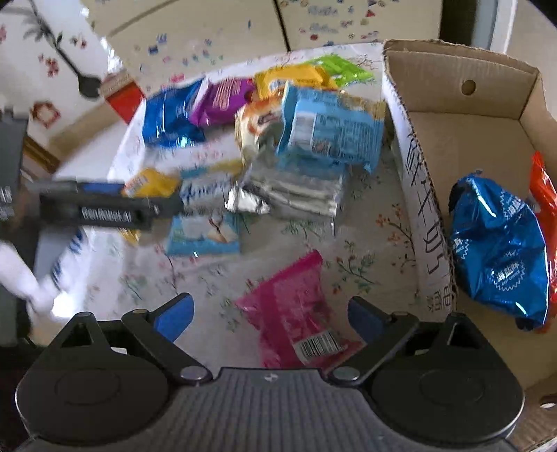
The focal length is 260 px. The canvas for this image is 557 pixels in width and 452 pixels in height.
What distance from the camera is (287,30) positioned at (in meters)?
0.30

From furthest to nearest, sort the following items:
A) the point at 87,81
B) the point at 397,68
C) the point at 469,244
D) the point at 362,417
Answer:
the point at 87,81, the point at 397,68, the point at 469,244, the point at 362,417

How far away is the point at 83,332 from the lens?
2.65 inches

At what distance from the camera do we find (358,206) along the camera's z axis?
20.0cm

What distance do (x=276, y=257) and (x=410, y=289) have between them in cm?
10.6

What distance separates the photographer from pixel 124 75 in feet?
1.55

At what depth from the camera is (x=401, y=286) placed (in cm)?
16.7

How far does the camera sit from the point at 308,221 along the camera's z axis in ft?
0.68

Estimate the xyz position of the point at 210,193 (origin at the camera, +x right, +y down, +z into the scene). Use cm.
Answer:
(-5.5, -4.0, 22.7)

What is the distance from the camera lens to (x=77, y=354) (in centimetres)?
5.2

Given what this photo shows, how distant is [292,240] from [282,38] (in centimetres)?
32.4

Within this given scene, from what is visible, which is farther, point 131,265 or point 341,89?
point 341,89

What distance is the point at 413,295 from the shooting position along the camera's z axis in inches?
6.40

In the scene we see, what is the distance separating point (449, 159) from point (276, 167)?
156 millimetres

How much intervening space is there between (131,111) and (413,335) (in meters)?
0.77

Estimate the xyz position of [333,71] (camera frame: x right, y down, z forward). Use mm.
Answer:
(77, -204, 262)

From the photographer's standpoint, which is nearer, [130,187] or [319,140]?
[319,140]

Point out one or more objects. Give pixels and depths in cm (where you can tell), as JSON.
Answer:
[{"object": "light blue packet", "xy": [327, 129], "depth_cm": 17.8}, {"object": "orange bag", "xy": [544, 195]}, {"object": "box wall", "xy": [424, 215], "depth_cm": 14.0}, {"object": "green packet", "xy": [341, 70], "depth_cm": 26.1}, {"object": "silver packet", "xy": [299, 191], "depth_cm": 18.6}, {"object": "pink packet", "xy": [295, 313], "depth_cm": 15.3}]
